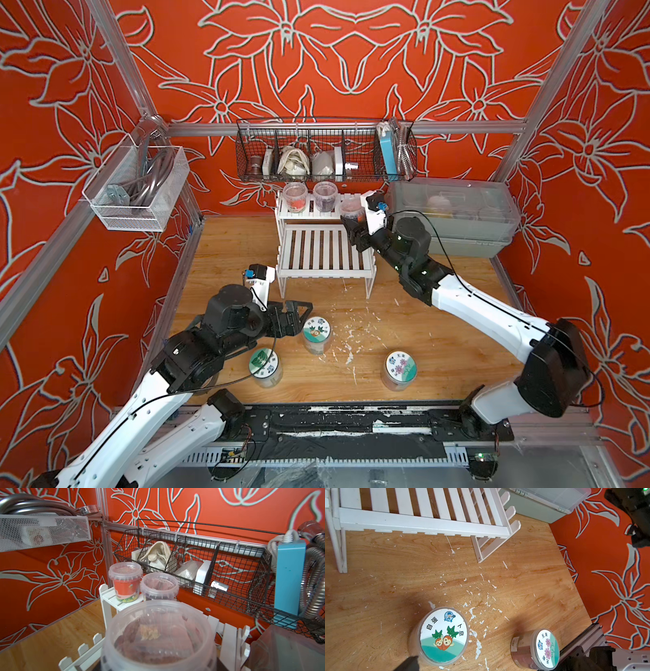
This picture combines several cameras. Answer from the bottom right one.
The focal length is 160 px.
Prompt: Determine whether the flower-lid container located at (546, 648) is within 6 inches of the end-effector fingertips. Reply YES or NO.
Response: NO.

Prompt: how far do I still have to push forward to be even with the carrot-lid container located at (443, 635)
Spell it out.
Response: Five inches.

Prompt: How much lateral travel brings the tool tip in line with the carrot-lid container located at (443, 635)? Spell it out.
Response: Left three inches.

